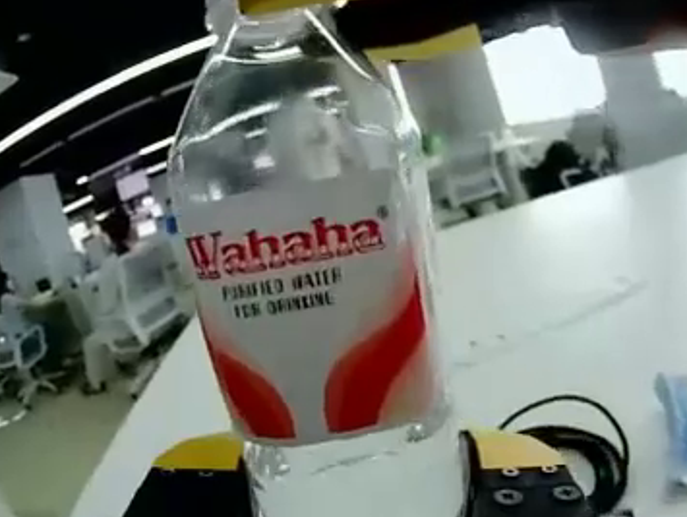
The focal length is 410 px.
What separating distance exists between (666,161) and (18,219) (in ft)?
20.110

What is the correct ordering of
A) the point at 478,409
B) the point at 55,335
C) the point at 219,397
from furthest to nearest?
the point at 55,335 → the point at 219,397 → the point at 478,409

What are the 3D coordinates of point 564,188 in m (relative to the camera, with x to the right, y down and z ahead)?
(1.383, -0.437, 2.286)

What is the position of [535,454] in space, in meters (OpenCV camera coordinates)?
(0.047, 0.048, 0.084)

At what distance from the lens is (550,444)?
0.259 meters

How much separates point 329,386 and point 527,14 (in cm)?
9.5

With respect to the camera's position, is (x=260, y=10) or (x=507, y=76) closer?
(x=260, y=10)

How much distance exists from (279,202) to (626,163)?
1.481 metres

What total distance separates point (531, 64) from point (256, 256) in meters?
4.249

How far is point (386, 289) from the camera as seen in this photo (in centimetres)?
7.4

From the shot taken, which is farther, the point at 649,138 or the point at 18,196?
the point at 18,196

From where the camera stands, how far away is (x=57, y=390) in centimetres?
283.5

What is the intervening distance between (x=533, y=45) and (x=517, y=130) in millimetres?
888

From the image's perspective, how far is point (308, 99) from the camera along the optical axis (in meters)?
0.074

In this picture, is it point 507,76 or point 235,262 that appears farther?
point 507,76

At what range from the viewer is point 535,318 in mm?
460

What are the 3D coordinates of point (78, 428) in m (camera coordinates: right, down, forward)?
(-1.796, 1.150, 2.178)

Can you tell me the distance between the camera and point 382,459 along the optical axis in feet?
0.255

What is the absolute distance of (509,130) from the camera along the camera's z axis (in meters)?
3.462

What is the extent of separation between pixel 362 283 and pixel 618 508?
0.830ft

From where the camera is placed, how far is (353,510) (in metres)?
0.079

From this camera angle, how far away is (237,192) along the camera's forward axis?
0.233 feet

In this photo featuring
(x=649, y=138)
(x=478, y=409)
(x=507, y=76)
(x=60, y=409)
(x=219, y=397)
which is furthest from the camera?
(x=507, y=76)
